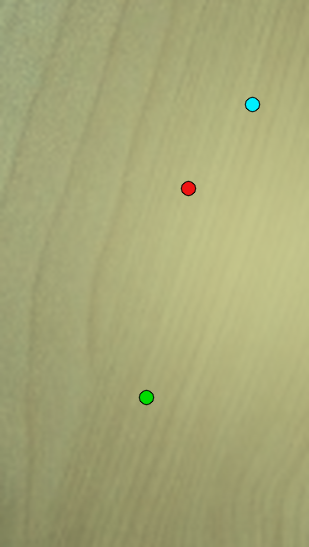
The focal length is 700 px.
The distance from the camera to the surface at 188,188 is 12 cm.
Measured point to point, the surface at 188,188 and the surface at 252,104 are 2 cm apart.
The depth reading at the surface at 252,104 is 13 cm.
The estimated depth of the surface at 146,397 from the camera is 12 cm.
